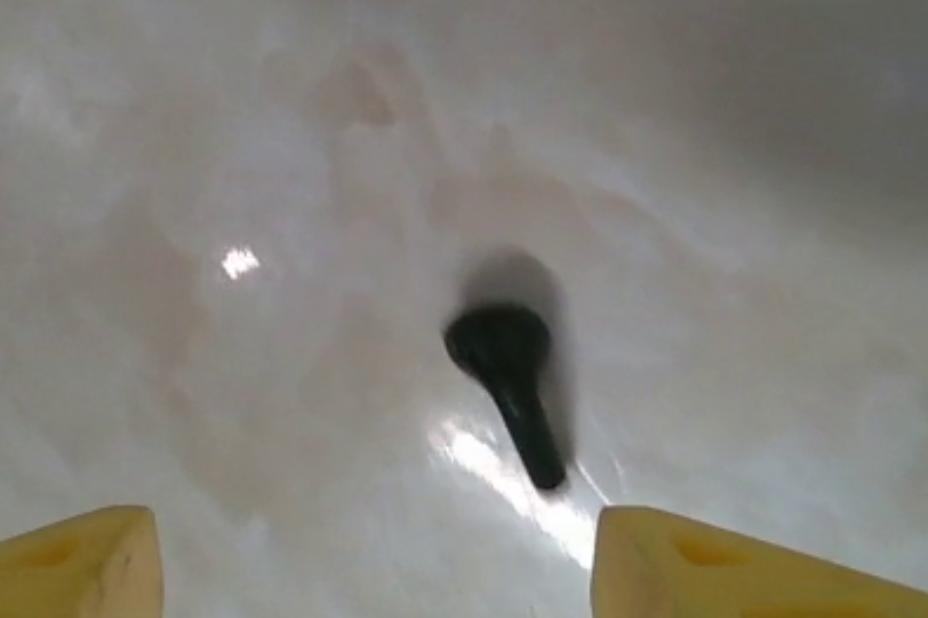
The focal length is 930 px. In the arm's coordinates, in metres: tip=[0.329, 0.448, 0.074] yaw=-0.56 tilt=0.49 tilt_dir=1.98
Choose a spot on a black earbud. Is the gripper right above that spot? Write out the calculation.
Black earbud: pixel (510, 386)
Going straight down, the gripper lands at: (509, 381)
Offset right in the image: about 0.001 m
Offset up in the image: about -0.001 m
Image right, in the arm's axes = (cos(yaw), sin(yaw)) = (cos(-0.56), sin(-0.56)) = (0.847, -0.531)
Image up, in the arm's axes = (-sin(yaw), cos(yaw)) = (0.531, 0.847)
Move = offset right * image right + offset up * image up = 0.001 * (0.847, -0.531) + (-0.001) * (0.531, 0.847) = (0.000, -0.001) m
New position = tip + move = (0.329, 0.448) + (0.000, -0.001) = (0.329, 0.447) m
Distance to move = sqrt(0.000^2 + (-0.001)^2) = 0.001 m
Lined up (within 0.02 m)? 0.001 < 0.02, so yes
